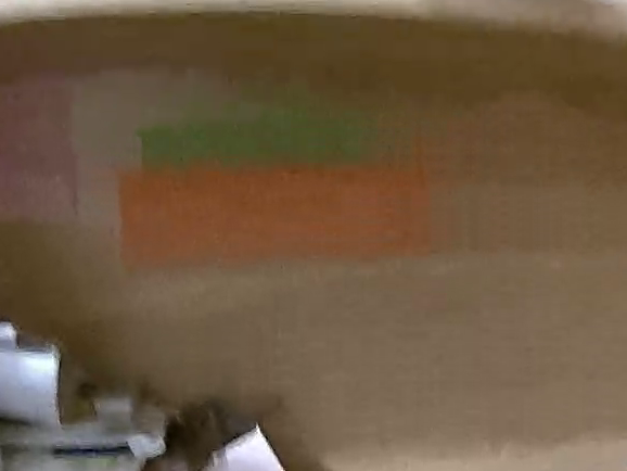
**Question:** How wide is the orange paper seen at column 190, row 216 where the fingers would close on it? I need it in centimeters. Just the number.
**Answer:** 5.8

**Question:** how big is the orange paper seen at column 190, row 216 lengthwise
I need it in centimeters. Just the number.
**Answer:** 20.2

